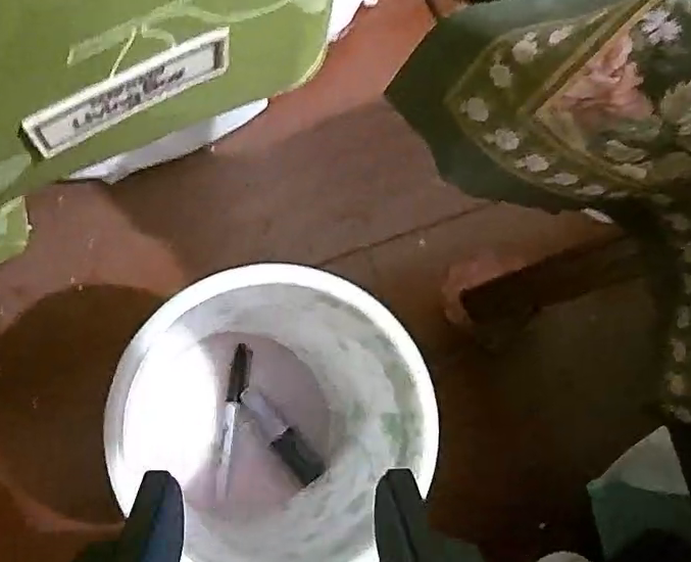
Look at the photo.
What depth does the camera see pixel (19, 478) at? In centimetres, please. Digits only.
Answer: 44.9
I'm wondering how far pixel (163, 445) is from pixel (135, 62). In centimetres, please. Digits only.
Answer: 37.8
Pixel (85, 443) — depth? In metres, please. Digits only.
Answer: 0.472
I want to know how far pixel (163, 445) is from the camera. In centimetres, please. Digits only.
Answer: 46.4
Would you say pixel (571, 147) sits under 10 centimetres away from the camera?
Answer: no
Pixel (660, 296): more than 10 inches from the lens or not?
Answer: yes
